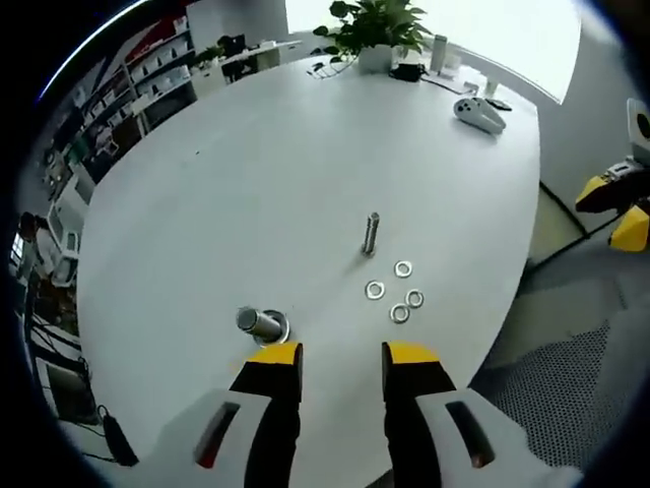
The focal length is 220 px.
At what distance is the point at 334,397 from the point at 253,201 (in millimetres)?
257

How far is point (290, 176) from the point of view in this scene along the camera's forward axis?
0.978ft

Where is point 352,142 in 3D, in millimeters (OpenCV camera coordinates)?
(25, -181, 337)

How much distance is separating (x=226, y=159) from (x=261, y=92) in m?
0.41

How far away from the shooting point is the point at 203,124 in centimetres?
45.5

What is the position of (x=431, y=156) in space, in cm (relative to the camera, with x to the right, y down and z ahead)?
(15.8, -15.8, 31.8)

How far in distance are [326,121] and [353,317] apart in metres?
0.37

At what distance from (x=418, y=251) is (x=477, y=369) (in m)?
0.15

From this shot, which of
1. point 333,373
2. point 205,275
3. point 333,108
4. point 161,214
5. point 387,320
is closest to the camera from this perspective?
point 333,373

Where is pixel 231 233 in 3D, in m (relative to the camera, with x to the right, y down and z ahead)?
(-0.138, -0.020, 0.252)

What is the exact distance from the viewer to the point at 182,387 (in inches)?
6.09

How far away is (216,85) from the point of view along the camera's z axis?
1.69m

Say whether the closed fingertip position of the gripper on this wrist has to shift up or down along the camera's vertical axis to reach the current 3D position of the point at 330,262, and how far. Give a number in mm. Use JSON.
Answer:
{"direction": "up", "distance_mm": 36}

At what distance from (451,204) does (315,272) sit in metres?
0.20

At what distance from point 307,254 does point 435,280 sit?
0.465ft

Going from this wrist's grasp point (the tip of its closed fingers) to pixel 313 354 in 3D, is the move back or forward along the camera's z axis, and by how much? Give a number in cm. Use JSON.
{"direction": "forward", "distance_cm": 5.7}

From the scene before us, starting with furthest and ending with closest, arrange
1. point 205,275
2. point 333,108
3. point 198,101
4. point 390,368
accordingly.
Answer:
1. point 198,101
2. point 333,108
3. point 205,275
4. point 390,368

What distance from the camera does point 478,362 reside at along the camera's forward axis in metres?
0.16

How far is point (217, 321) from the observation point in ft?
0.64

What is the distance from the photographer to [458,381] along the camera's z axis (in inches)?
6.17

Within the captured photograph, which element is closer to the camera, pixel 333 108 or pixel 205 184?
pixel 205 184

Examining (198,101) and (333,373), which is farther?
(198,101)

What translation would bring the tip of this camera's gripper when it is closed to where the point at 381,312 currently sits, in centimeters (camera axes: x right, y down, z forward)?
(4.4, 1.1, 7.5)

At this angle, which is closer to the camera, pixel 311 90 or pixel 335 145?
pixel 335 145

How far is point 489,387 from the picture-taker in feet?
0.49

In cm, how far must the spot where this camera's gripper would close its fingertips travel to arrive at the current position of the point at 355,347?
7.4

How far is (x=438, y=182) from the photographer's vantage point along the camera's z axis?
28.5 cm
